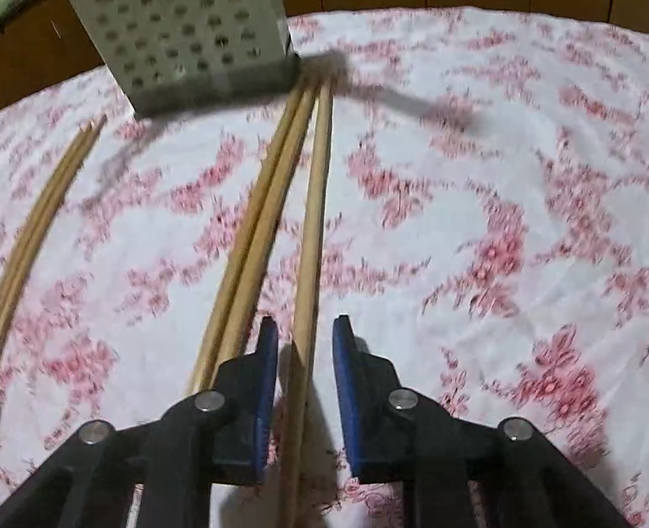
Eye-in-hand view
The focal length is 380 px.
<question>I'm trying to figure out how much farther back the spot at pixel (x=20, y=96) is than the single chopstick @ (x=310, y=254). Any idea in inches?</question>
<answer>44.5</answer>
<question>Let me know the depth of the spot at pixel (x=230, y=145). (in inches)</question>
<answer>8.3</answer>
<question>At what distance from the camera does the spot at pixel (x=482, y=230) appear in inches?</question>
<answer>6.0</answer>
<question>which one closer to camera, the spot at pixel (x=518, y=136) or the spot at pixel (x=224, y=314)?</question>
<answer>spot at pixel (x=224, y=314)</answer>
